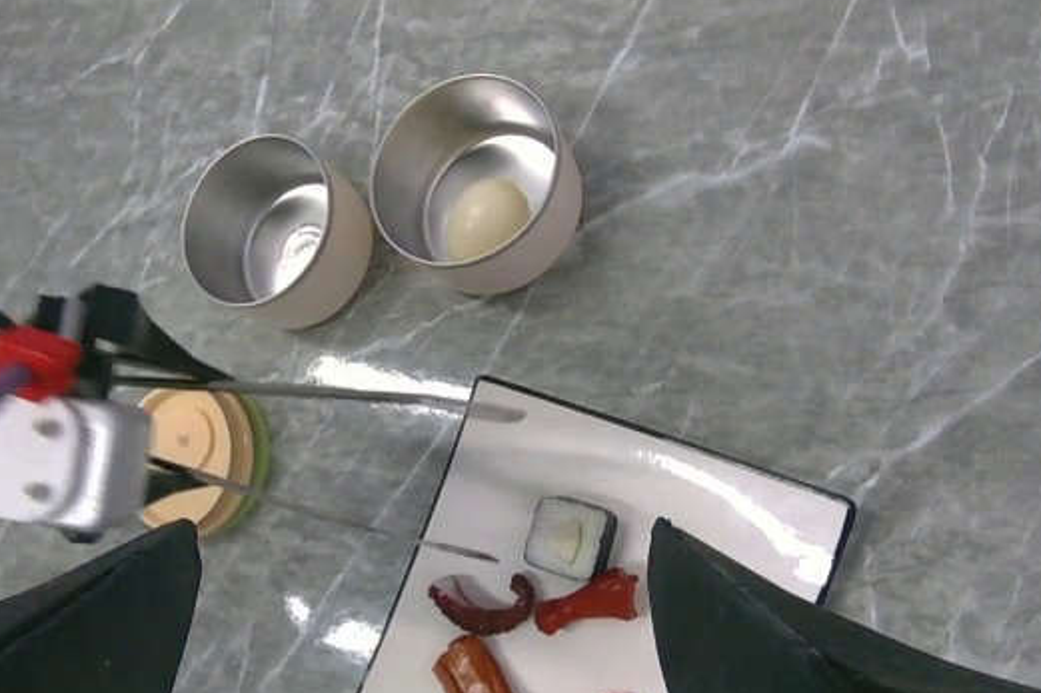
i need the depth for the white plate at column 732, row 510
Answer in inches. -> The depth is 16 inches.
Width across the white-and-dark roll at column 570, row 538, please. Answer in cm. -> Somewhere near 4 centimeters.
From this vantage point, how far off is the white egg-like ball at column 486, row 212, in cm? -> Looks like 46 centimeters.
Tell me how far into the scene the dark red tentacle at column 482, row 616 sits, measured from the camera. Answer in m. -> 0.45 meters from the camera.
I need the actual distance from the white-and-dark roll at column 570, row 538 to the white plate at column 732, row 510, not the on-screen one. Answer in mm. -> About 85 millimeters.
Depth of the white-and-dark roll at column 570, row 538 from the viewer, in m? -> Looks like 0.43 meters.
